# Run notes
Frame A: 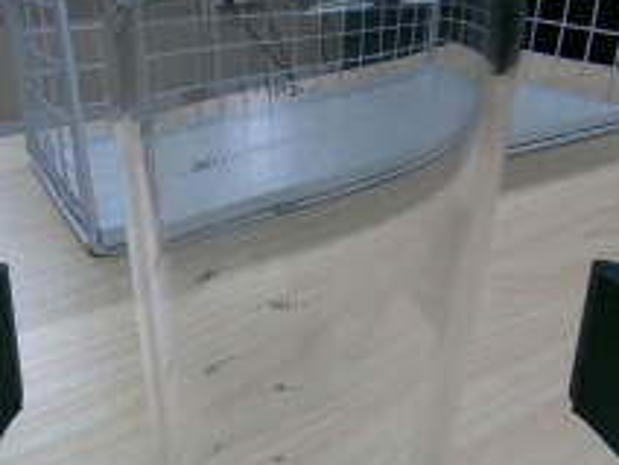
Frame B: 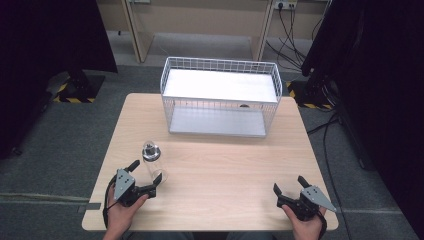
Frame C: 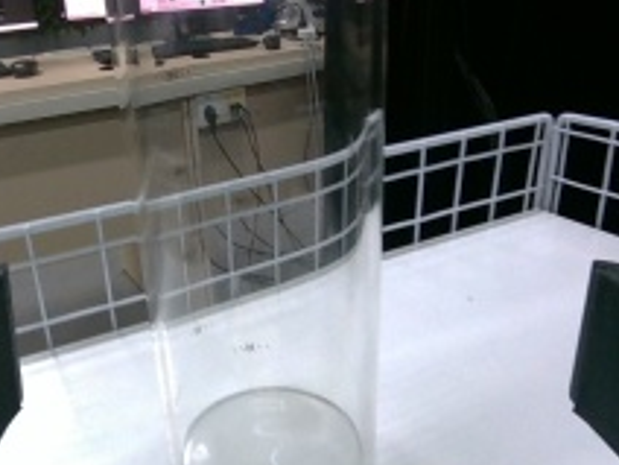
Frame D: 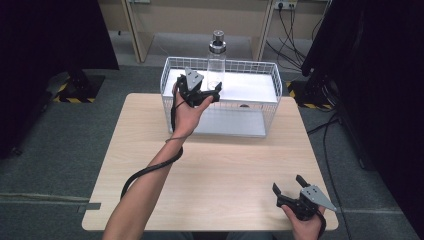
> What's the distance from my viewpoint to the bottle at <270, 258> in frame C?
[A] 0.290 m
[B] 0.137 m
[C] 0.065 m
[B]
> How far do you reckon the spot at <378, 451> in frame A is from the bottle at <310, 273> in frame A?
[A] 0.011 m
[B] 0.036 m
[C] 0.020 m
[B]
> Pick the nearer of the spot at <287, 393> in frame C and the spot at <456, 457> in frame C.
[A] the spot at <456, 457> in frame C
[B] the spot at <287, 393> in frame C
[B]
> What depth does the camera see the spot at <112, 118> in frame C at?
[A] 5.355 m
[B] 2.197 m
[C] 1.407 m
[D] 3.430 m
[C]
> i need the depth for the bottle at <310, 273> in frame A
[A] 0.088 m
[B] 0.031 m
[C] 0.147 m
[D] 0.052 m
[A]
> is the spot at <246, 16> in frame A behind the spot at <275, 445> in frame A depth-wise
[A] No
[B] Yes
[A]
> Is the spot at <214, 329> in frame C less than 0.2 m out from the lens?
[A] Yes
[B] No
[A]
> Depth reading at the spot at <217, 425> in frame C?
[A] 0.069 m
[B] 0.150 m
[B]
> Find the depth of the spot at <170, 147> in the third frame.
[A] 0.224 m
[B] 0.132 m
[B]
